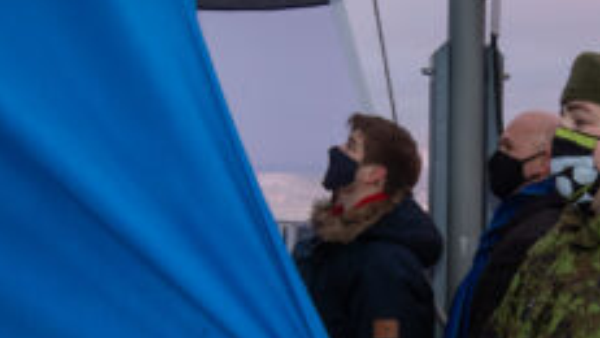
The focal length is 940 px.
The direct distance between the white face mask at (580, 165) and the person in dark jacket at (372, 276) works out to 0.72 metres.
